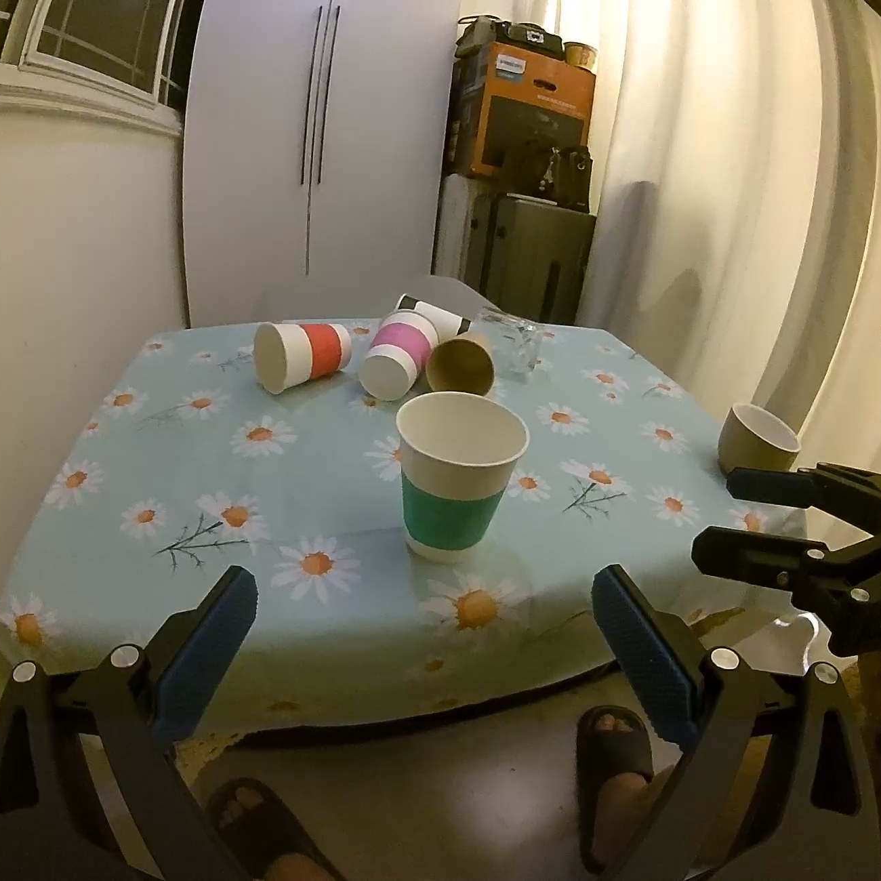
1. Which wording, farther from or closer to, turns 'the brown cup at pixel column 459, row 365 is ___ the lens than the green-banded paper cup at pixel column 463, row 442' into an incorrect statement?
Closer to
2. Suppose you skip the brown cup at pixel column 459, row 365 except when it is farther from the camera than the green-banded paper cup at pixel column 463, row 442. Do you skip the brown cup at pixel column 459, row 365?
No
